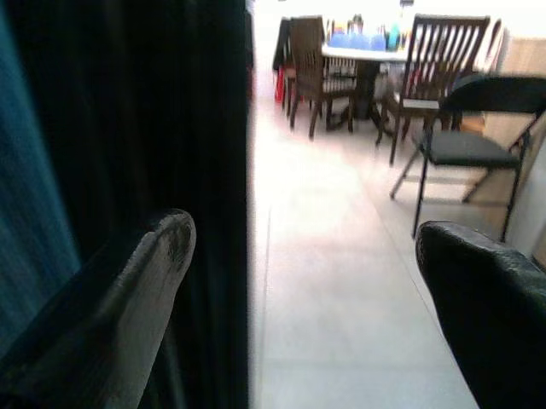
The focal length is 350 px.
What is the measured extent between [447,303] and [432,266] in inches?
0.41

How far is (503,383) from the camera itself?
0.221 feet

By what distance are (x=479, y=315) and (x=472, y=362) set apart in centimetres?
1.2

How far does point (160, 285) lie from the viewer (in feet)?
0.251

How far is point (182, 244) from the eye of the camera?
92 millimetres

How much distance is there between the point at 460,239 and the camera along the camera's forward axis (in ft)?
0.265

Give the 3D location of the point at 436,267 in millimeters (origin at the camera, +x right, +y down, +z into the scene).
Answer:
(43, 17, 90)

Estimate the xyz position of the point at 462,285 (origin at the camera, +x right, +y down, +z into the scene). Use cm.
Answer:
(4.4, 1.9, 7.9)

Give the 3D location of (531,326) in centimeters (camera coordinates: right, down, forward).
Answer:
(4.6, 2.2, 6.1)

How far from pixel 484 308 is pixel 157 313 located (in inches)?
2.69

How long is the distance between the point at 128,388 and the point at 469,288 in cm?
7.3

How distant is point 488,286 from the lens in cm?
7.0

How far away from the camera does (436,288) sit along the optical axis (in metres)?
0.091

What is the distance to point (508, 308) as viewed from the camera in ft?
0.212

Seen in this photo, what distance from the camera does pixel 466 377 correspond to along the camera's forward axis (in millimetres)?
79

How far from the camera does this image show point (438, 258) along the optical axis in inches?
3.50
